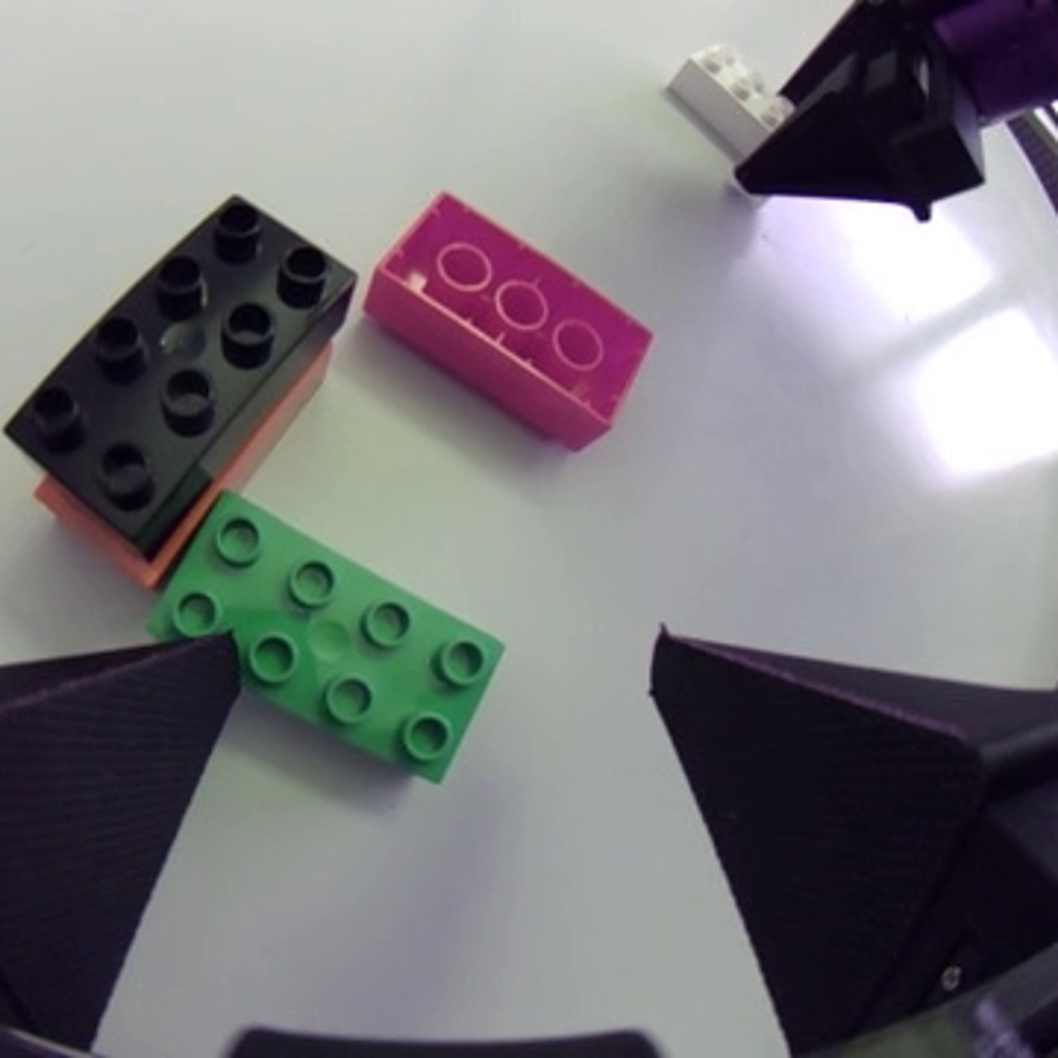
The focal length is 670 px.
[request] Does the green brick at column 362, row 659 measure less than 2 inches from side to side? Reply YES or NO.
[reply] YES
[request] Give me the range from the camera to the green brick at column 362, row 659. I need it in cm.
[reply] Approximately 12.1 centimetres
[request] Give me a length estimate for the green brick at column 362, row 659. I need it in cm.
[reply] Approximately 6.2 centimetres
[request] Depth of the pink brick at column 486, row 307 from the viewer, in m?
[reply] Approximately 0.150 metres
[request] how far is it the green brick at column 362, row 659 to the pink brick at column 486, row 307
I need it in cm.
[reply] Approximately 8.3 centimetres
